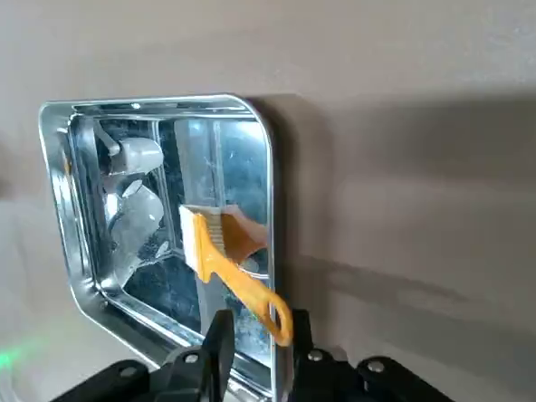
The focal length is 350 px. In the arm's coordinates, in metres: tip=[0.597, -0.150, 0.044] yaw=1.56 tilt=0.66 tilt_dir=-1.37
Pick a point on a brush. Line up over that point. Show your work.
Brush: at (204, 245)
Spot straight below the gripper: (317, 286)
Gap right in the picture ≈ -0.053 m
Gap up in the picture ≈ 0.021 m
Picture right, in the arm's axes = (cos(yaw), sin(yaw)) = (cos(1.56), sin(1.56)) = (0.011, 1.000)
Picture up, in the arm's axes = (-sin(yaw), cos(yaw)) = (-1.000, 0.011)
Move = gap right * picture right + gap up * picture up = -0.053 * (0.011, 1.000) + 0.021 * (-1.000, 0.011) = (-0.022, -0.053) m
Goal = tip + move = (0.597, -0.150) + (-0.022, -0.053) = (0.575, -0.203) m
Distance to move = sqrt((-0.022)^2 + (-0.053)^2) = 0.057 m
Lined up before moving (within 0.02 m)? 0.057 >= 0.02, so no
